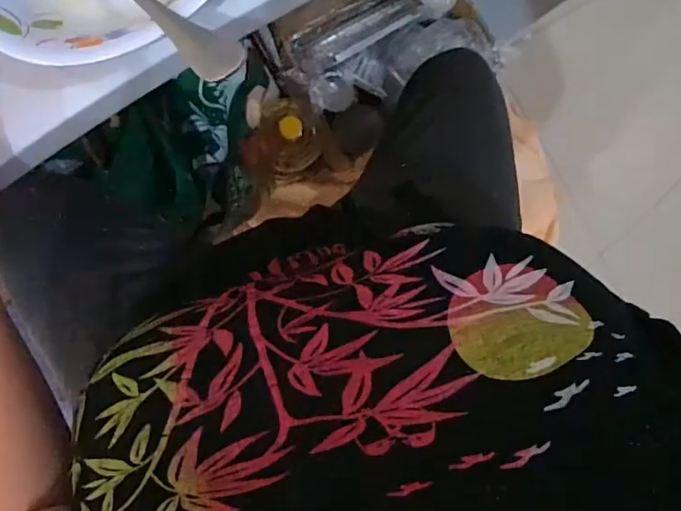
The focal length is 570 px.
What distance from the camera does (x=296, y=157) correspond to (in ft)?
2.832

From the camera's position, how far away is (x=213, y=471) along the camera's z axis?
209mm

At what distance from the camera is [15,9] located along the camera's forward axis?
0.831ft

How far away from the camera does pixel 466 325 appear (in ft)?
0.765

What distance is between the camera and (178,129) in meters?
0.810

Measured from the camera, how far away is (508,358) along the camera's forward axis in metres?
0.217

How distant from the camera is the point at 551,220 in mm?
1127

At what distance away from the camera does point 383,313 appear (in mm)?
248

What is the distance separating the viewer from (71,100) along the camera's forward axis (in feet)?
0.959
